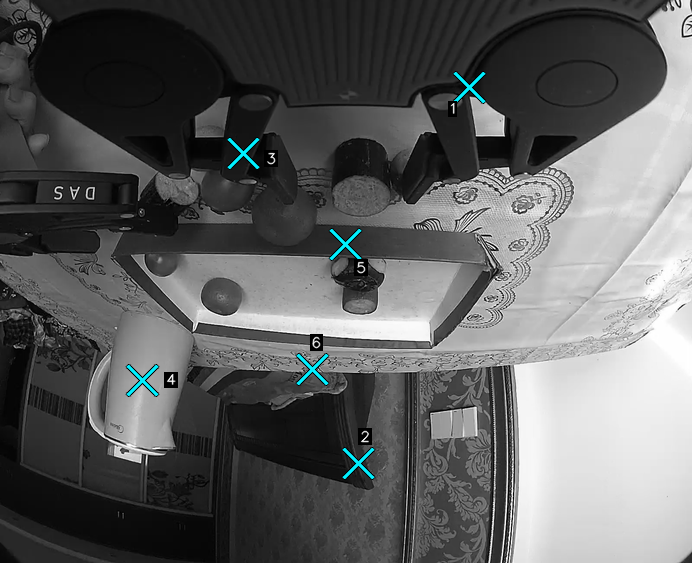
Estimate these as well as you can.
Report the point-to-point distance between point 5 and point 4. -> 0.431 m
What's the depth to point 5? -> 0.227 m
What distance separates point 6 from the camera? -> 0.656 m
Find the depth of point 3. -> 0.082 m
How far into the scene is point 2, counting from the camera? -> 1.115 m
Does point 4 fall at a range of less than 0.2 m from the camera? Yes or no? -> no
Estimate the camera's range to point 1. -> 0.056 m
